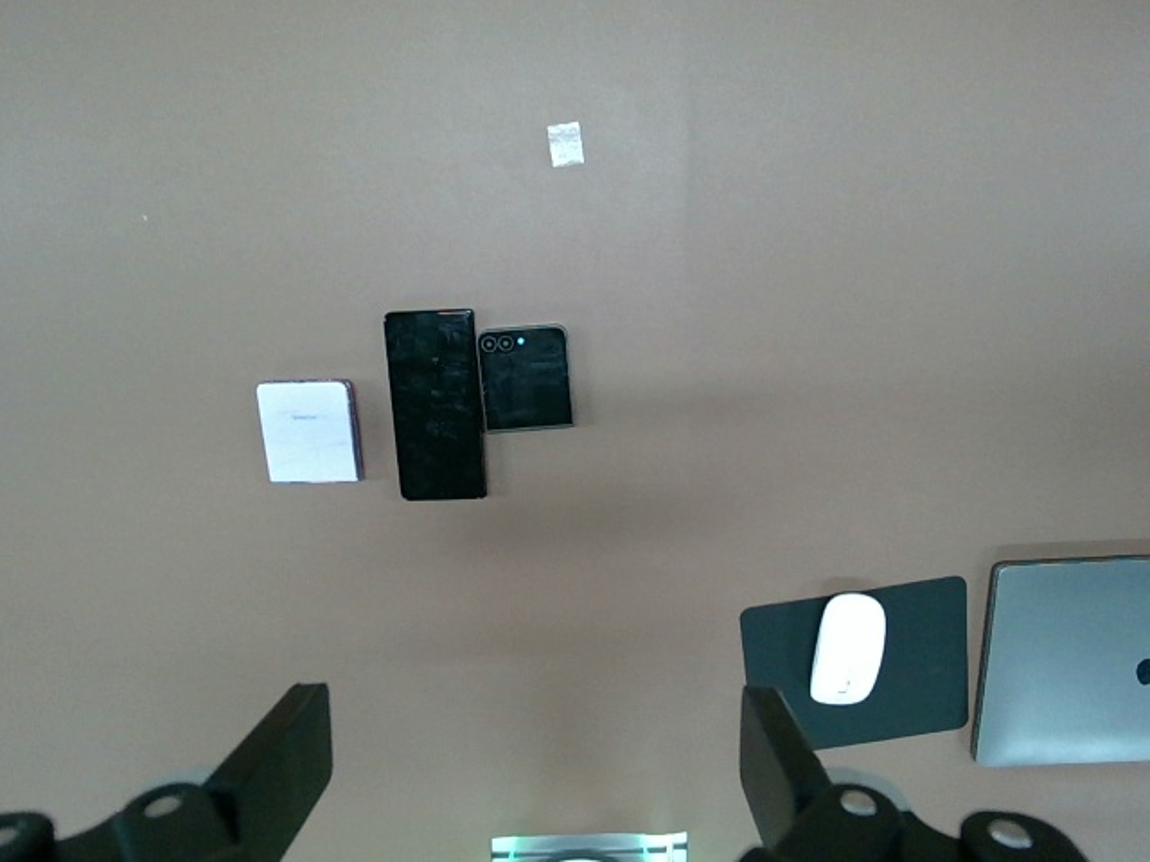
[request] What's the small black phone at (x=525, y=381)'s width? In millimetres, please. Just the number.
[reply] 71
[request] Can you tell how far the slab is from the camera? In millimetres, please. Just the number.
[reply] 567
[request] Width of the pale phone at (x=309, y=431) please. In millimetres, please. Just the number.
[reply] 80
